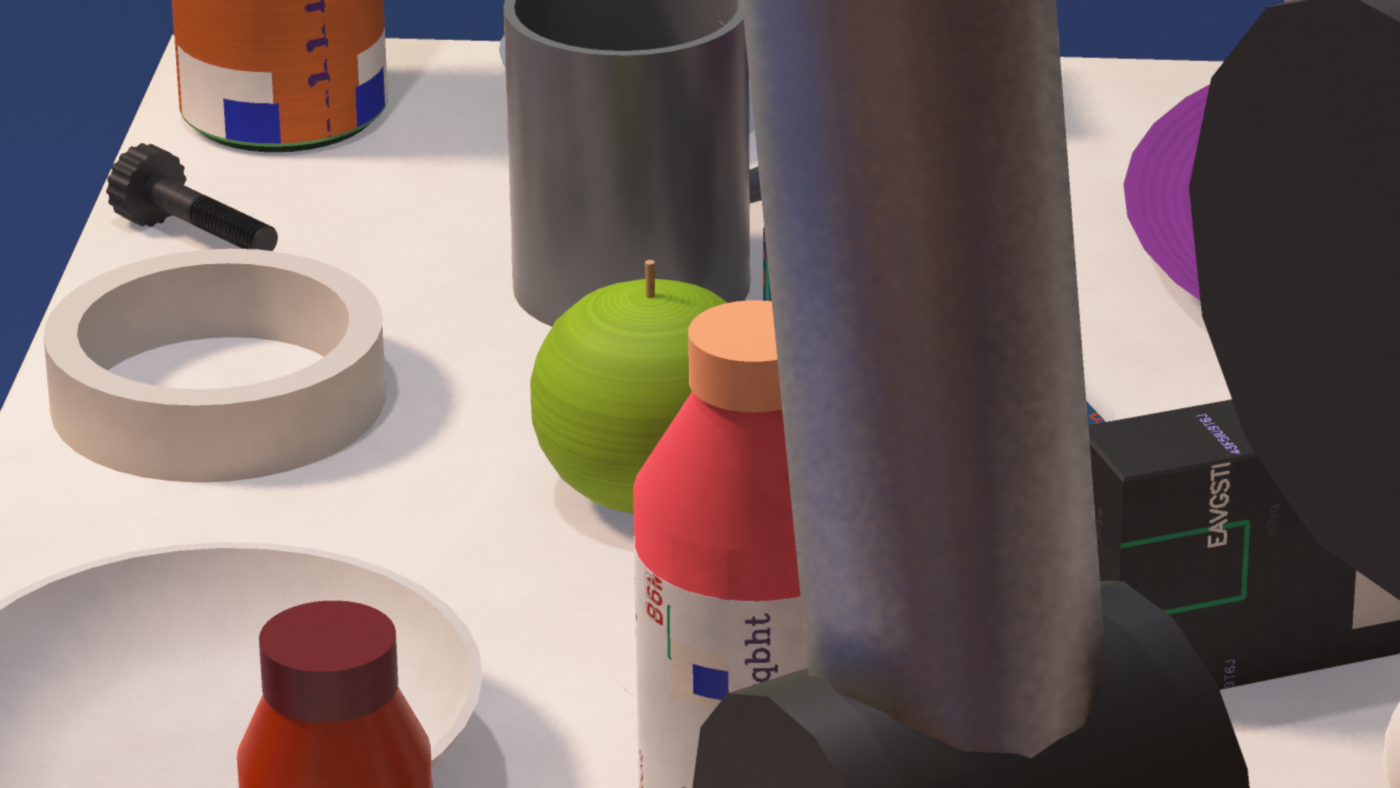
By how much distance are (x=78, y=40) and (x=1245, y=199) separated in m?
2.705

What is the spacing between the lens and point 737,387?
107.2 cm

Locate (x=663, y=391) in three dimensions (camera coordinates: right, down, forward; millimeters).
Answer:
(-10, -1, 1242)

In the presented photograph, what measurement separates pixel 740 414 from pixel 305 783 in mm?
132

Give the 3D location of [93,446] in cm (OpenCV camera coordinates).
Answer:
(-16.7, 1.4, 130.5)

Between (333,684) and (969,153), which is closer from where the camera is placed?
(969,153)

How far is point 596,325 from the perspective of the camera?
125.4 centimetres

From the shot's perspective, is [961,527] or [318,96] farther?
[318,96]

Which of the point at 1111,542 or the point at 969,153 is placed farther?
the point at 1111,542

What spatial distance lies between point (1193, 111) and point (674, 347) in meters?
0.281

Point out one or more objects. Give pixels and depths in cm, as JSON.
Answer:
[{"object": "mug", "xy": [627, 147], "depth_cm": 133.9}]

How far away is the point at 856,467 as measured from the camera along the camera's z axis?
82.9 cm

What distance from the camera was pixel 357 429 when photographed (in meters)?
1.317

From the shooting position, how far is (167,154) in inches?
56.31

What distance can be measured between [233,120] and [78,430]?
0.634 ft

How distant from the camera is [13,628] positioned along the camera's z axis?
1.186m

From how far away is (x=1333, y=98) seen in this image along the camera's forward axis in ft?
1.743

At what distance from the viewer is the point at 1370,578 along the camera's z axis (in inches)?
21.61
